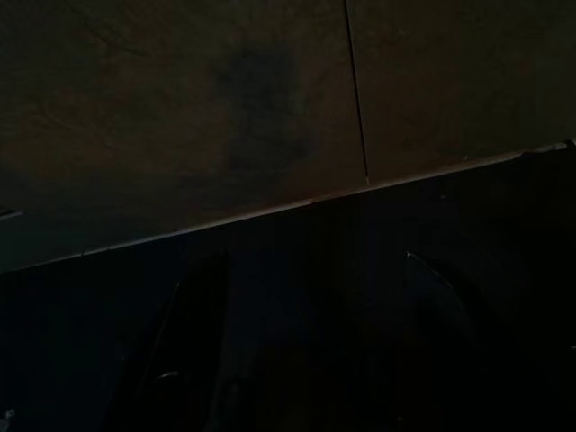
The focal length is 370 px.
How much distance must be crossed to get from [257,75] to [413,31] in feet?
0.441

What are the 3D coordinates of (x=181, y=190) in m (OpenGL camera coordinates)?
(-0.161, 0.030, -0.557)

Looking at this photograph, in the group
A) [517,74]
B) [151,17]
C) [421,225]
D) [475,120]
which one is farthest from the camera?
[421,225]

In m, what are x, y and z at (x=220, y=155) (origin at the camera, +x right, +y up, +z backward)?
(-0.082, 0.068, -0.454)

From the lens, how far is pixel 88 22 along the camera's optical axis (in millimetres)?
242

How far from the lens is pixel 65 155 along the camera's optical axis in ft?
1.301

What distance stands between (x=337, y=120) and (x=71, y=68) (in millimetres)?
261

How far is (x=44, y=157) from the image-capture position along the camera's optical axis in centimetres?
39.4

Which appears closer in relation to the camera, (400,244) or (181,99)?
(181,99)

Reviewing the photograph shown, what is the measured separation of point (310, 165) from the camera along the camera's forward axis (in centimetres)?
53.2

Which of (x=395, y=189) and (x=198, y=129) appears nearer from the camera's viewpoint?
(x=198, y=129)

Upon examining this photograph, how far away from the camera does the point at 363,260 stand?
716 millimetres

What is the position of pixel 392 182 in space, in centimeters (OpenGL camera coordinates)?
(20.7, 5.3, -70.1)

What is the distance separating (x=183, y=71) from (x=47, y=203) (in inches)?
14.24

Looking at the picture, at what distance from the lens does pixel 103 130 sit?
0.364m

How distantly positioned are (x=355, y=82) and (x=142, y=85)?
0.195 meters

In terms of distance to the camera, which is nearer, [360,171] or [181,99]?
[181,99]

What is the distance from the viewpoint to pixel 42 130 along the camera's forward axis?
1.139 feet

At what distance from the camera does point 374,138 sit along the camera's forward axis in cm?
47.9

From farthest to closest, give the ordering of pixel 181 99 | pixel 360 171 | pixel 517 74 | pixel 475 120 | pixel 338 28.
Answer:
pixel 360 171 > pixel 475 120 > pixel 517 74 > pixel 181 99 > pixel 338 28

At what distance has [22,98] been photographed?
0.989 ft

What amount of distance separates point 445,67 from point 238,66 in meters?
0.202

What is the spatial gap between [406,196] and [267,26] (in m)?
0.526
